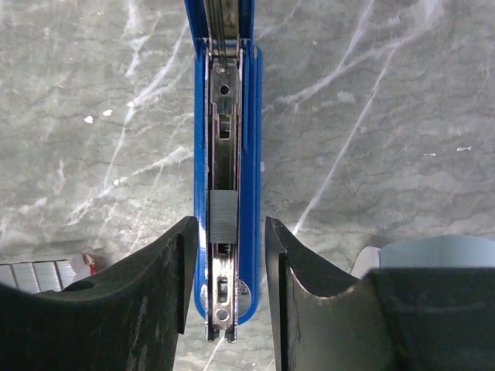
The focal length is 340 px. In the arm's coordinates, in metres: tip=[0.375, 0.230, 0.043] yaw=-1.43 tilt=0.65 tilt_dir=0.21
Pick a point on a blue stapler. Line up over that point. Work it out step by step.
Blue stapler: at (229, 56)
Where the gripper would land: (231, 223)
Gap right in the image ≈ 0.000 m
Gap up in the image ≈ 0.072 m
Image right, in the arm's axes = (cos(yaw), sin(yaw)) = (cos(-1.43), sin(-1.43)) = (0.140, -0.990)
Image up, in the arm's axes = (-sin(yaw), cos(yaw)) = (0.990, 0.140)
Move = gap right * image right + gap up * image up = 0.000 * (0.140, -0.990) + 0.072 * (0.990, 0.140) = (0.071, 0.010) m
Goal = tip + move = (0.375, 0.230) + (0.071, 0.010) = (0.446, 0.240) m
Length of the move = sqrt(0.071^2 + 0.010^2) = 0.072 m
Lined up already (within 0.02 m)? 0.072 >= 0.02, so no
